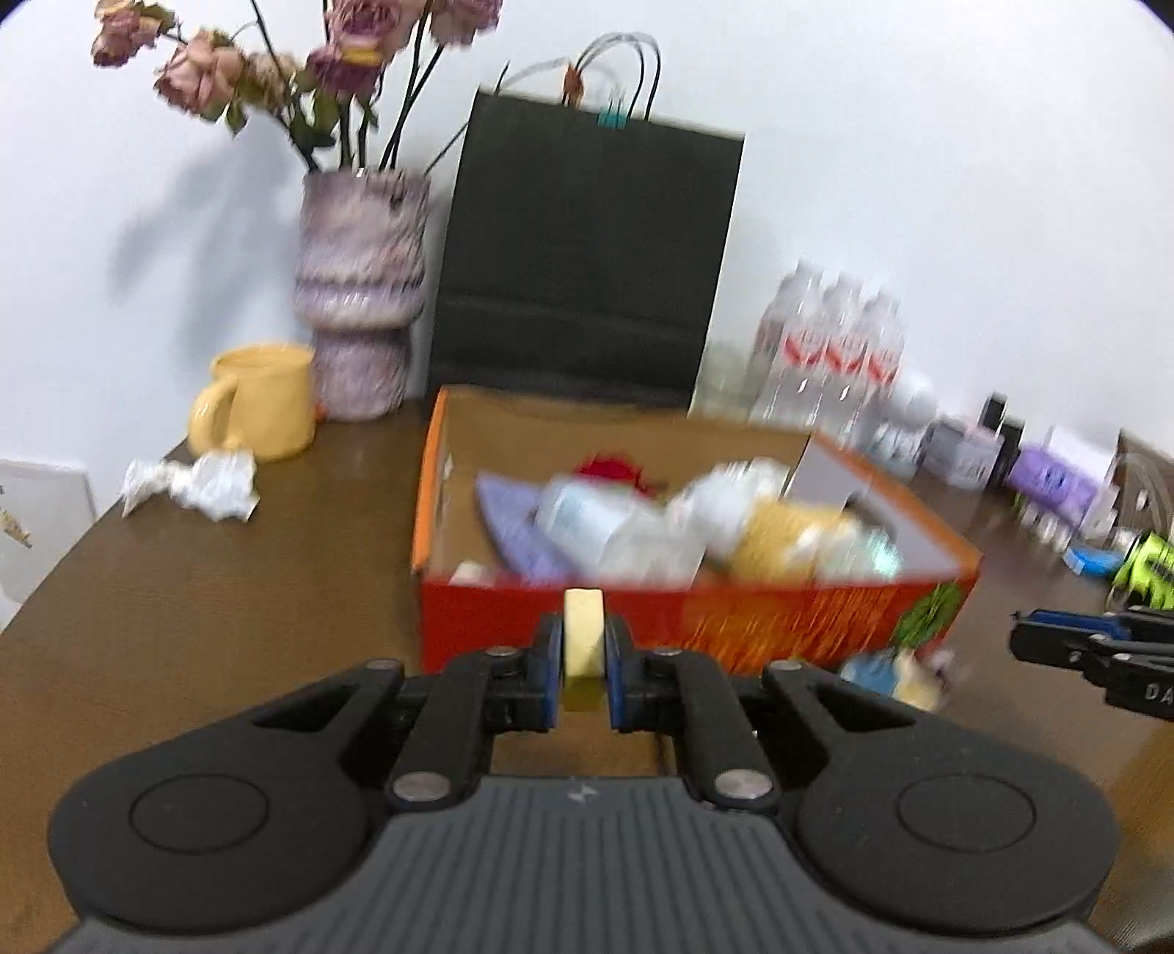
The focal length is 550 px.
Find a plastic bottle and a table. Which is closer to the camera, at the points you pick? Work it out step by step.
Plastic bottle: pixel (588, 518), depth ≈ 29.5 cm
Table: pixel (221, 588), depth ≈ 26.2 cm
Depths: 26.2 < 29.5
Closer to the camera: table
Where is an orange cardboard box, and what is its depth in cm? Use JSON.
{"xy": [734, 617], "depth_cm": 24.0}
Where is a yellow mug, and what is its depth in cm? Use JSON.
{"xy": [257, 401], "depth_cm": 37.9}
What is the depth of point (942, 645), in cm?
32.2
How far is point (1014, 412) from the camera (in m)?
0.733
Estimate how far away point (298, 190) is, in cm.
48.5
